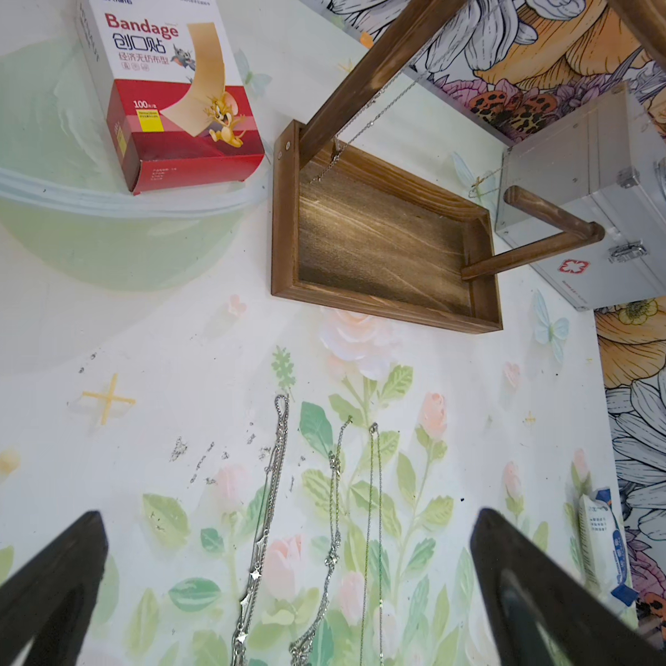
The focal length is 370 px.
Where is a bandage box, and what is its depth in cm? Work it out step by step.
Location: (166, 77)
Endpoints: (103, 108), (235, 65)
Size in the image = sqrt((235 - 103)^2 + (108 - 65)^2) = 139 px
True size ≈ 10.9 cm
Distance = focal length * true size / size in the image = 370 * 10.9 / 139 = 29.0 cm
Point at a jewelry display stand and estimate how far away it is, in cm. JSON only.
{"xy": [381, 243], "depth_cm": 42.2}
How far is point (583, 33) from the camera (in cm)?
48.9
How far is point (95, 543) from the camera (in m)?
0.091
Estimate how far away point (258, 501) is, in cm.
29.9
